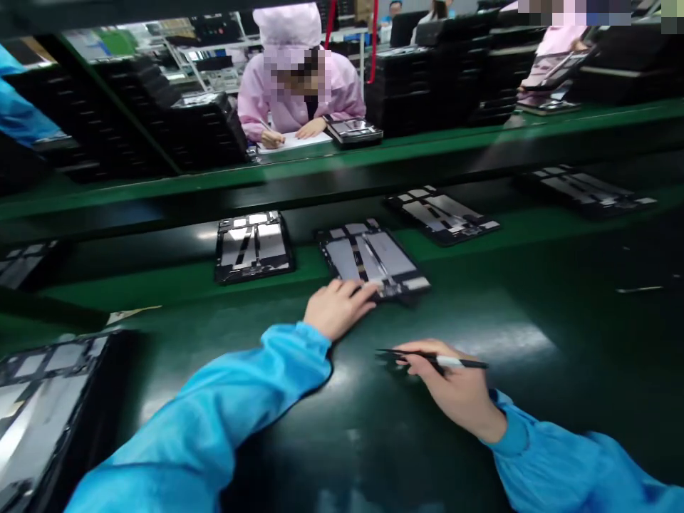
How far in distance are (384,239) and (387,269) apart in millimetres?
96

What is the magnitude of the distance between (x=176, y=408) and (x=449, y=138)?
1.176 metres

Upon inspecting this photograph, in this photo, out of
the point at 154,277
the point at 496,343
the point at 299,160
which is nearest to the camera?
the point at 496,343

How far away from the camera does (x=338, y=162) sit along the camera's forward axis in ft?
2.758

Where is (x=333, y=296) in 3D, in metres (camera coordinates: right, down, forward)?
(-0.013, 0.079, 0.337)

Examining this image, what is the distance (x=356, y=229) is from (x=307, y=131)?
0.795 meters

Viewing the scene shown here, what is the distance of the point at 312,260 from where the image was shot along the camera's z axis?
0.456 meters

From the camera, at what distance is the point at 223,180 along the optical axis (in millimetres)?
790

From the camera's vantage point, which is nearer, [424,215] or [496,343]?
[496,343]

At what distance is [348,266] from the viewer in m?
0.423

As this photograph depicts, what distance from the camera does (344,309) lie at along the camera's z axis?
321 millimetres

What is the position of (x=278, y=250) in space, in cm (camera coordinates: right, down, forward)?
(-13.4, -1.6, 47.5)

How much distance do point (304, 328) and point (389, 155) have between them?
2.822ft

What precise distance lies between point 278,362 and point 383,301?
20.6 centimetres

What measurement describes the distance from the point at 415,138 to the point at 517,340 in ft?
3.035

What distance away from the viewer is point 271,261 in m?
0.454

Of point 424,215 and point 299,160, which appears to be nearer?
point 424,215

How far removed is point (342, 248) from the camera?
0.454 metres

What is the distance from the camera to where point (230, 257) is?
0.469 metres

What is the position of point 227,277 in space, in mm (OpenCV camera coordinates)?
(-223, 55, 434)

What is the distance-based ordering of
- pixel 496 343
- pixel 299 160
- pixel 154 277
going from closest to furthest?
pixel 496 343, pixel 154 277, pixel 299 160

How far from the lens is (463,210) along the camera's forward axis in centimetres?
54.7
